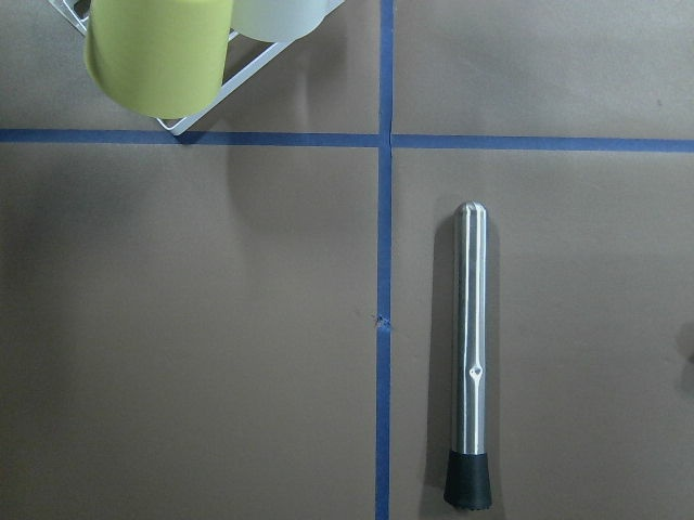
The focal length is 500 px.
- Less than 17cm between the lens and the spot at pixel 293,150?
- No.
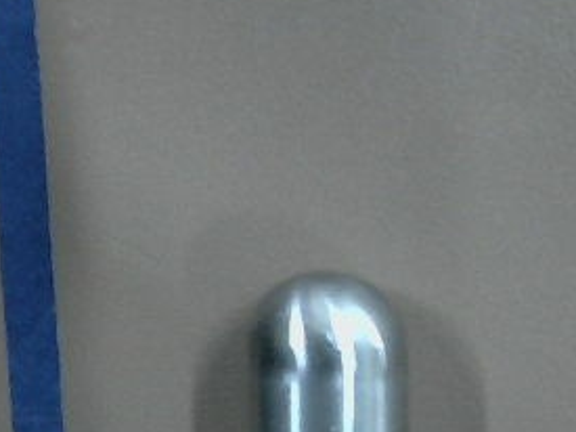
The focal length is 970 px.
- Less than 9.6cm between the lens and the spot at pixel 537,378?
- No.
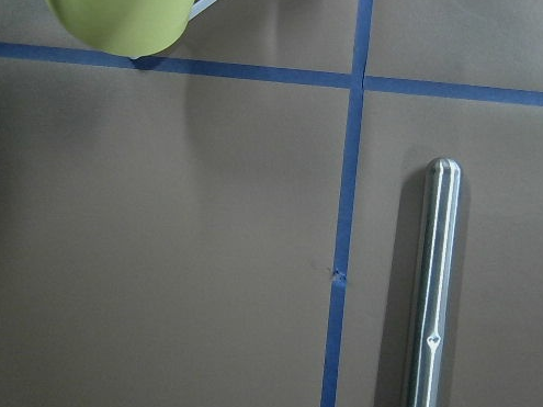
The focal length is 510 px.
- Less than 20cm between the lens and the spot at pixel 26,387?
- No.
